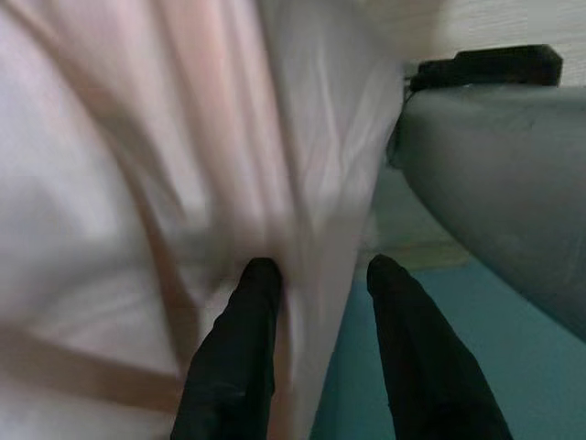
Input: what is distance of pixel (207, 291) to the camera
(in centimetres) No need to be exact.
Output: The depth of pixel (207, 291) is 9 centimetres.
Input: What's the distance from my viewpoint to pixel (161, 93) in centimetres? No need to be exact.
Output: Pixel (161, 93) has a depth from the camera of 8 centimetres.
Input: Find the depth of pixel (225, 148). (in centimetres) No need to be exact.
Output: From where the picture was taken, pixel (225, 148) is about 9 centimetres away.
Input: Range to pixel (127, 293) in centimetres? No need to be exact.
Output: The camera sees pixel (127, 293) at a depth of 8 centimetres.
